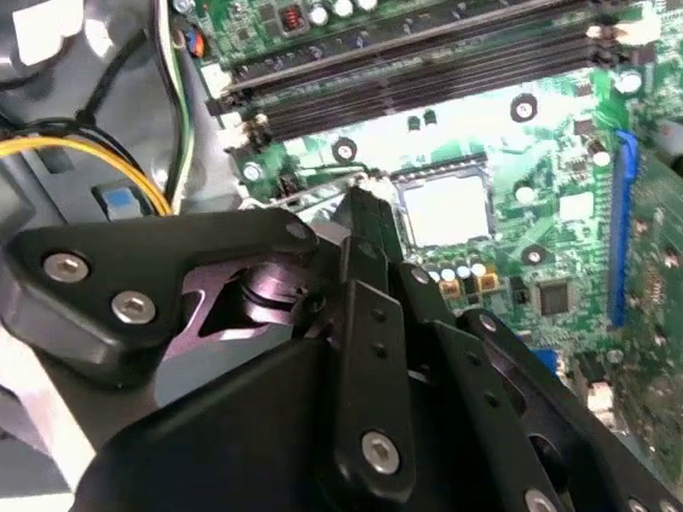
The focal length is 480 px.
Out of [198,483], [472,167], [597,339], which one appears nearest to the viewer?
[198,483]

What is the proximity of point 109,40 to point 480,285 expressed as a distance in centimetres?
20.2

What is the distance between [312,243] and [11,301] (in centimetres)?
6.2

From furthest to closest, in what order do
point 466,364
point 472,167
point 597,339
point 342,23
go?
point 597,339
point 472,167
point 342,23
point 466,364

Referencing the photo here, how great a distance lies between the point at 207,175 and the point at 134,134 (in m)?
0.04

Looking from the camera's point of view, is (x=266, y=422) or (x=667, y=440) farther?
(x=667, y=440)

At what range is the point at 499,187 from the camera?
0.21 meters

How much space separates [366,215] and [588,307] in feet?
0.54

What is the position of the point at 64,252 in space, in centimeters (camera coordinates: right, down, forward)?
(-4.3, 0.0, 7.3)

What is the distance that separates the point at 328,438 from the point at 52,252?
50mm

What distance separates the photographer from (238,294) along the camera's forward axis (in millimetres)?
111

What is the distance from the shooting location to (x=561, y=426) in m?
0.10

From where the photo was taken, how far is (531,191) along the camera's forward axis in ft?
0.69

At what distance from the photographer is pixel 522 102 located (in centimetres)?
19.2

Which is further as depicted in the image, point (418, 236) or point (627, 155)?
point (418, 236)

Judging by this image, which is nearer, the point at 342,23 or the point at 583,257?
the point at 342,23

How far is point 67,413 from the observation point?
64 millimetres

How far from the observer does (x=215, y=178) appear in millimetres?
231

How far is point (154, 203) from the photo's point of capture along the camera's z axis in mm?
200

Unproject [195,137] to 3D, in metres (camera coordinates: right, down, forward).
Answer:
(-0.068, -0.055, 0.219)

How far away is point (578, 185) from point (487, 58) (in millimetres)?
73

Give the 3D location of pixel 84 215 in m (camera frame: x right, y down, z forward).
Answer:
(-0.137, -0.022, 0.249)

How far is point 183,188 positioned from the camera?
23.4 cm
